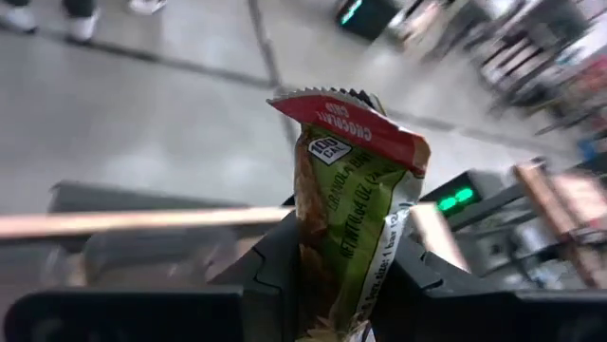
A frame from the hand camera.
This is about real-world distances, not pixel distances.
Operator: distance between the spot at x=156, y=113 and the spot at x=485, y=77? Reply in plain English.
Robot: Looks like 4.79 m.
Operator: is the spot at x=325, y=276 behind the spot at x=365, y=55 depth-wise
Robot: No.
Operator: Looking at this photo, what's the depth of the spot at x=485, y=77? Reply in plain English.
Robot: Looks like 4.62 m.
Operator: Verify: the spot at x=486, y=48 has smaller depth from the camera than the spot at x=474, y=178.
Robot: No.
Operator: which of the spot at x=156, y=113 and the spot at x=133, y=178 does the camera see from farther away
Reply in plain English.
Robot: That's the spot at x=156, y=113.
